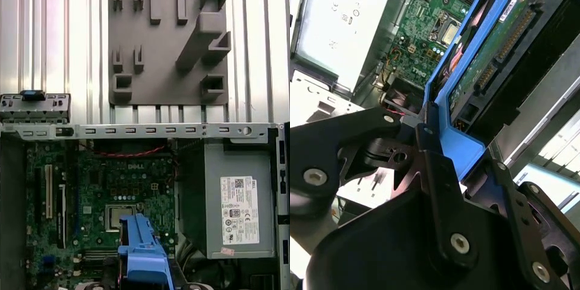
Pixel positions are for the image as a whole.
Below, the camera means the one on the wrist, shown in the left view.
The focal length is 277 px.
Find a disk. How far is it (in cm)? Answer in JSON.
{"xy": [145, 256], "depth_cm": 13.2}
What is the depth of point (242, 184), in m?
0.32
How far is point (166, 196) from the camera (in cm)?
45.5
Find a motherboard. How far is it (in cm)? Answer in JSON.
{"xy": [111, 205], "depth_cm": 44.7}
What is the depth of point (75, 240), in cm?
44.6
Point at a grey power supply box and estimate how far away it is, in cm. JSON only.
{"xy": [229, 205], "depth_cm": 31.6}
